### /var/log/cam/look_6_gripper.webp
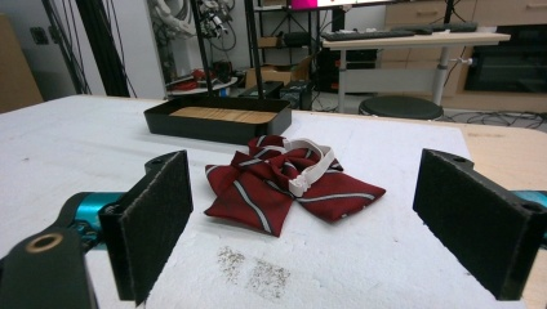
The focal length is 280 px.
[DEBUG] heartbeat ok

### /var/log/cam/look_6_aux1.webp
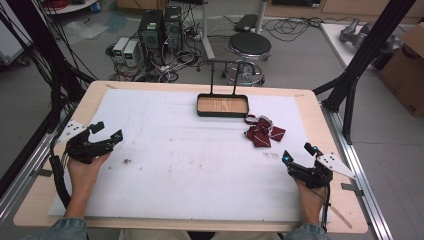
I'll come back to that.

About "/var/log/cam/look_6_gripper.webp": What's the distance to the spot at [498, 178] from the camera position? About 28.1 centimetres from the camera.
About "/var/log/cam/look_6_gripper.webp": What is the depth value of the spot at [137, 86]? Close to 225.2 centimetres.
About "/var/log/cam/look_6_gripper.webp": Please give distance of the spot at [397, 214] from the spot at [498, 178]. About 14.9 centimetres, straight-line.
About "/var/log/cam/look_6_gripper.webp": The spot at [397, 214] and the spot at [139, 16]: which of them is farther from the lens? The spot at [139, 16] is the more distant one.
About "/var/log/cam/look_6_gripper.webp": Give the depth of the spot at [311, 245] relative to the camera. I'd estimate 19.2 centimetres.
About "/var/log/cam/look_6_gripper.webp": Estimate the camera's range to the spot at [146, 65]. Its depth is about 229.4 centimetres.
